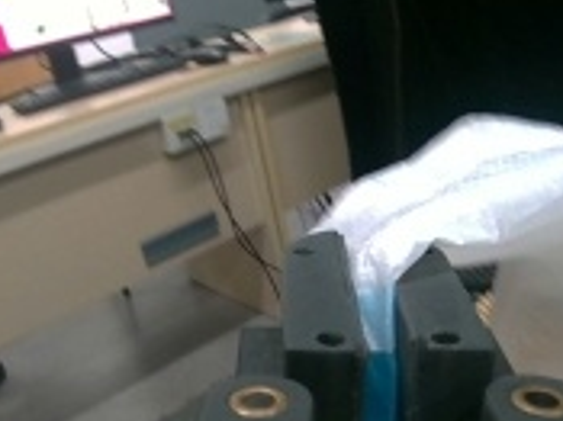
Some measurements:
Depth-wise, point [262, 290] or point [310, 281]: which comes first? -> I'd say point [310, 281].
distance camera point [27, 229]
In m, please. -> Approximately 1.46 meters.
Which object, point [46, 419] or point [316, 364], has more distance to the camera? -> I'd go with point [46, 419].
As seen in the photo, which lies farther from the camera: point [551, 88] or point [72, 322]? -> Point [72, 322], I'd say.
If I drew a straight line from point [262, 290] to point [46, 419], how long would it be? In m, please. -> 0.67 meters or so.
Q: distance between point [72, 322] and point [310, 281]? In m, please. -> I'd say 2.24 meters.
